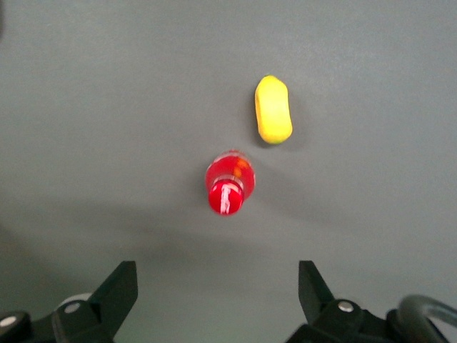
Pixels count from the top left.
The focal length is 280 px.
**Compute the offset of the bottle from the fingertips (where they meet when closed) in the camera frame, x forward, y left, z up, in metres.**
(0.070, -0.009, 0.050)

